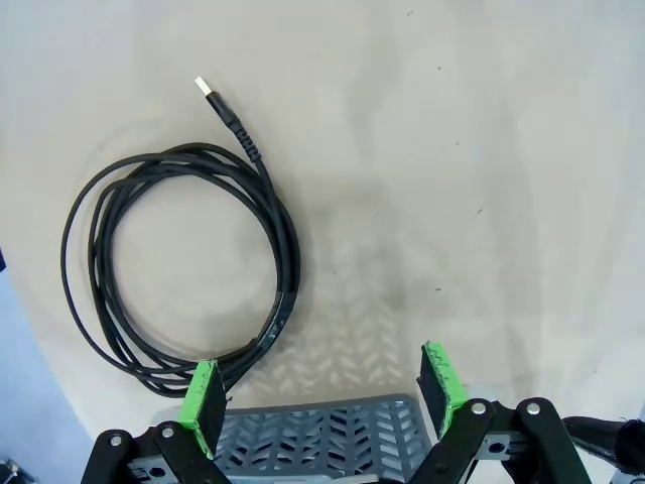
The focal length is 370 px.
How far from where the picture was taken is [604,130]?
188 mm

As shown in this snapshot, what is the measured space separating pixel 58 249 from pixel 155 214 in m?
0.097

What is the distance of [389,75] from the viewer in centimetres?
18.9

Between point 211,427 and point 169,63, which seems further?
point 169,63

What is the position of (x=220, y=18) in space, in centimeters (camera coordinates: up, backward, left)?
(13.4, -18.0, 6.0)

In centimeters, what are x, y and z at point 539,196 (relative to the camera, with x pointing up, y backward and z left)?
(3.2, -20.4, -14.0)

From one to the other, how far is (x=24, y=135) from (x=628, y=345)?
53.4cm

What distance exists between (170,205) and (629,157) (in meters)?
0.323

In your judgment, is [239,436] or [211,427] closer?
[211,427]

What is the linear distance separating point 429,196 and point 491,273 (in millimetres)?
68

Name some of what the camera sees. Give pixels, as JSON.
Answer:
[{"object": "cable", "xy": [292, 265]}]

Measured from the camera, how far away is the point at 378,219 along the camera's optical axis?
21.5 cm

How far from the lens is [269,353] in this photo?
246mm

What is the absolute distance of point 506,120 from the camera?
7.56 inches

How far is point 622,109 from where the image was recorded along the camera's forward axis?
7.14 inches

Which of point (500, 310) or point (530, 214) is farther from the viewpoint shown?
point (500, 310)

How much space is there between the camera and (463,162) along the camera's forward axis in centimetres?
20.2

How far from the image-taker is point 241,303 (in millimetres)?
236
